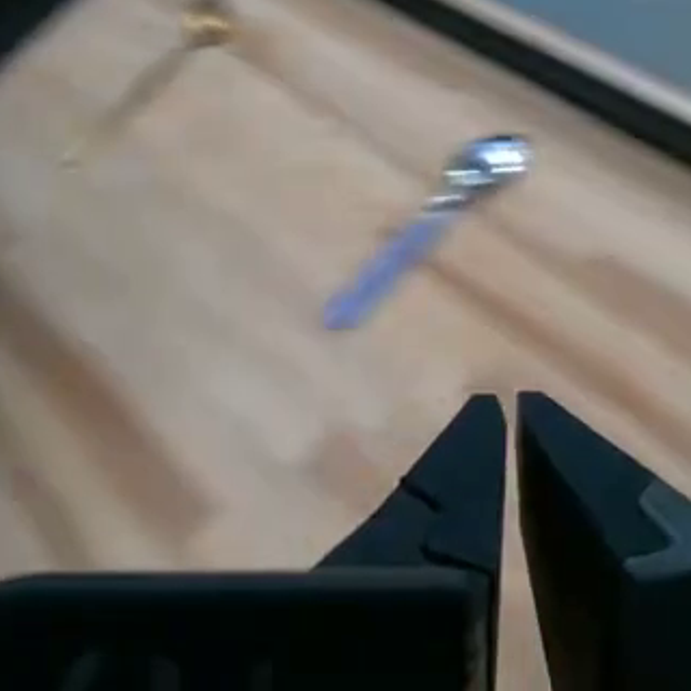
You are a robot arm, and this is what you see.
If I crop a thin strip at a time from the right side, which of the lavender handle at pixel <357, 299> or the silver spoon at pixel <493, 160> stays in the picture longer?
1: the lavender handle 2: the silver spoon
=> 1
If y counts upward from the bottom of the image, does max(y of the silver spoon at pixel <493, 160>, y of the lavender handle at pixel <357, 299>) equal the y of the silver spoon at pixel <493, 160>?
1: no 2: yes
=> 2
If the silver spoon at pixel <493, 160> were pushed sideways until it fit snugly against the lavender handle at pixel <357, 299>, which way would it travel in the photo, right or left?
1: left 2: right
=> 1
